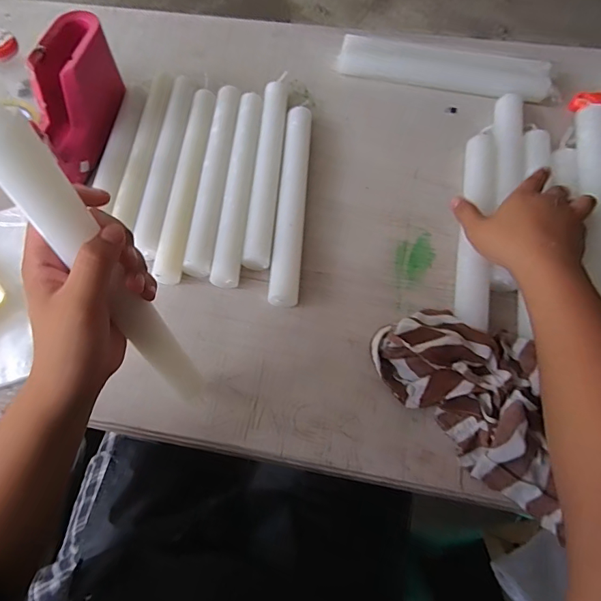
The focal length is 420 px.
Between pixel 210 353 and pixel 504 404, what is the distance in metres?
0.260

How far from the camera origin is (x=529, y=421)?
36.7 centimetres

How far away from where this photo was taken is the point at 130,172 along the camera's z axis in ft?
1.468

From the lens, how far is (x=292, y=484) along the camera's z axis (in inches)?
20.49

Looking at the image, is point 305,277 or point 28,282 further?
point 305,277

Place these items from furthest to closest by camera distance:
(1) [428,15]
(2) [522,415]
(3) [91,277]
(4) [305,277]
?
(1) [428,15] → (4) [305,277] → (2) [522,415] → (3) [91,277]

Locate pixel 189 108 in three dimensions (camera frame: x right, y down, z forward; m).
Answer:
(-0.137, -0.233, 0.495)

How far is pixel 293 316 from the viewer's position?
421 millimetres

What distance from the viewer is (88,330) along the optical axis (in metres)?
0.221

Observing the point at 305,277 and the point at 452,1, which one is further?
the point at 452,1

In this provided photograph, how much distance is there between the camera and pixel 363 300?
435mm

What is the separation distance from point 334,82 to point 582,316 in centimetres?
40.1

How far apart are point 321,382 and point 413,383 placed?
0.082 metres

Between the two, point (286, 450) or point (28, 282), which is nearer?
point (28, 282)

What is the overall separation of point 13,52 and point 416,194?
511mm

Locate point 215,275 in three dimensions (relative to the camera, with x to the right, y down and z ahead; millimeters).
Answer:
(-87, -25, 407)

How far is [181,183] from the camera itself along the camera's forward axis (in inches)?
17.61

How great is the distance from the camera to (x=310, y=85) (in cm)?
55.4

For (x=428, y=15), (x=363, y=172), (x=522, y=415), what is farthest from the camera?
(x=428, y=15)

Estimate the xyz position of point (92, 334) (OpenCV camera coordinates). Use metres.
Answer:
(-0.120, 0.020, 0.225)

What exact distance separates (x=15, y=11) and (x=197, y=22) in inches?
11.13

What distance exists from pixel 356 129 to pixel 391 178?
0.259ft

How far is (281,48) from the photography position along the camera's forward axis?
573 mm
